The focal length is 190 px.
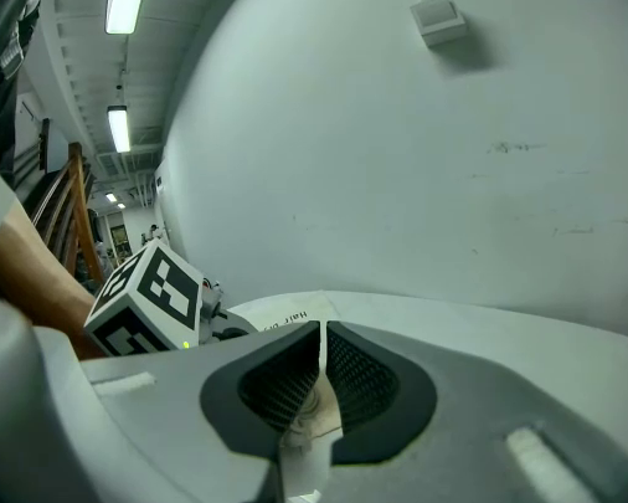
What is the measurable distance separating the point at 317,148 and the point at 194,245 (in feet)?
6.262

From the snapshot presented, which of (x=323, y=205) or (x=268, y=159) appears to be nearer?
(x=323, y=205)

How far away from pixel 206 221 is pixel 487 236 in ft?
5.061

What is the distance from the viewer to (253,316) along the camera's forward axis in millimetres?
392

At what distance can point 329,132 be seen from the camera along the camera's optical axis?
1.374 ft

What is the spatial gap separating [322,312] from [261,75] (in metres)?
0.794

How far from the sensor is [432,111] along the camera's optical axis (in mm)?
254

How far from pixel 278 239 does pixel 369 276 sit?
0.383 m

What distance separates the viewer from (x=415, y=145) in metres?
0.303

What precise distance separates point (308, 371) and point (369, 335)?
41 millimetres

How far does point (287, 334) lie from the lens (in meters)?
0.096

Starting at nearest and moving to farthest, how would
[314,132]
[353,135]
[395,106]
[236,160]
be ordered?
[395,106]
[353,135]
[314,132]
[236,160]

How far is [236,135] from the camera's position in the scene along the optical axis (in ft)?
2.318

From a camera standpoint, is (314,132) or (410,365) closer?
(410,365)

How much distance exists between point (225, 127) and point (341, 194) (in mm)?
745

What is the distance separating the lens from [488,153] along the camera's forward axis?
0.220 meters

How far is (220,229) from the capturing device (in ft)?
3.721

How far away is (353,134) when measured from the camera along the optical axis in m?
0.381

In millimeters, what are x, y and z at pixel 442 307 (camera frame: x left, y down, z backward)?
(-278, 129, -354)

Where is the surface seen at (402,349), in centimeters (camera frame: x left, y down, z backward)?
(-3.8, 4.4, -7.3)

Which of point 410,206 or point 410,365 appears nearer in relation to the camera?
point 410,365

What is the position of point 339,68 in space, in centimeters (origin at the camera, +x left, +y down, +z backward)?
(-5.6, -44.0, -32.8)

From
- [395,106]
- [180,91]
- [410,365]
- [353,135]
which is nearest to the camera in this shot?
[410,365]
